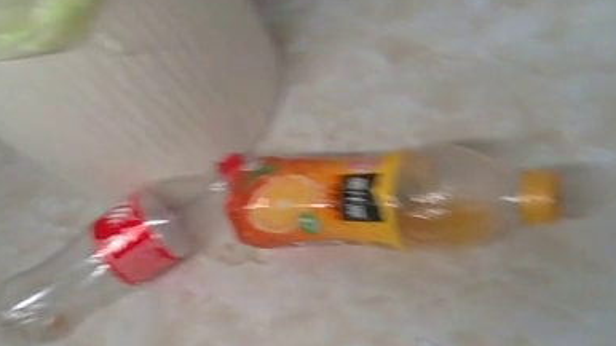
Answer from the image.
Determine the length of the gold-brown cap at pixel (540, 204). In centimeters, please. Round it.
approx. 3 centimeters
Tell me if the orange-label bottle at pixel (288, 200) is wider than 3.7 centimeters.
yes
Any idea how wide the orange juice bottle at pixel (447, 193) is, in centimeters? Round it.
approx. 6 centimeters
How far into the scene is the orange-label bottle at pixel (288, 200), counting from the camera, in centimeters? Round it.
approx. 40 centimeters
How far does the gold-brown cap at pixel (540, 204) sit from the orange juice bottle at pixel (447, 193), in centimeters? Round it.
approx. 5 centimeters
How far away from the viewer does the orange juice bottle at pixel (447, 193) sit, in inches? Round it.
approx. 14 inches
